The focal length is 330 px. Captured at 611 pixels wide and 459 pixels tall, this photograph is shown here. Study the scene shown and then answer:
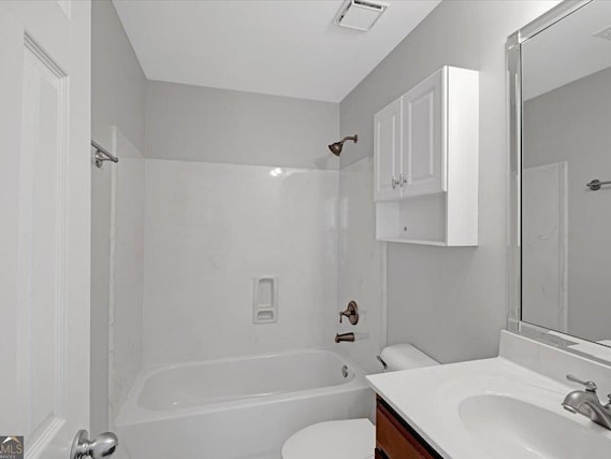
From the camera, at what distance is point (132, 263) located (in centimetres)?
204

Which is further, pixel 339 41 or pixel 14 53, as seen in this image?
pixel 339 41

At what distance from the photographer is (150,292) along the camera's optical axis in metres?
2.38

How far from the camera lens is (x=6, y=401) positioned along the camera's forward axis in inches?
16.6

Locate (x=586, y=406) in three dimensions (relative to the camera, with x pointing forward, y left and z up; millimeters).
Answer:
(802, -668, -422)

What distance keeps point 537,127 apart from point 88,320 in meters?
1.43

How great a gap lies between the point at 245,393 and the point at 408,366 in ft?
4.80

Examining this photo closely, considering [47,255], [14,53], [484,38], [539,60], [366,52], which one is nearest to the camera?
[14,53]

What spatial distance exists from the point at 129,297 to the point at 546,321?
6.71ft

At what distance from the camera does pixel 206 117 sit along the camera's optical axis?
99.9 inches

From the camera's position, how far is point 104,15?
4.80ft

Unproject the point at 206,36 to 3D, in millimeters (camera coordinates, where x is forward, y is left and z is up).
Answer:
(1857, 559, 1091)

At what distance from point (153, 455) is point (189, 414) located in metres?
0.24

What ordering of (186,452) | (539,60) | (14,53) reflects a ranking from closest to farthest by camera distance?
(14,53) < (539,60) < (186,452)

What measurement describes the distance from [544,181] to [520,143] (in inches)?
6.5

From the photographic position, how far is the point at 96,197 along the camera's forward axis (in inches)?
56.0

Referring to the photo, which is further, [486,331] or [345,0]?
[345,0]

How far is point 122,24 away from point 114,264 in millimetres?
1271

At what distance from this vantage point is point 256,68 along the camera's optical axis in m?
2.24

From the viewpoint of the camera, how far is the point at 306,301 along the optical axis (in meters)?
2.75

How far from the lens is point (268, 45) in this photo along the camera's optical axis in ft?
6.43

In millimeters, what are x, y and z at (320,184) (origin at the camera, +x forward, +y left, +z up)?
(2804, -125, 381)

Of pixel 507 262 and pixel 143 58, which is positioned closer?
pixel 507 262
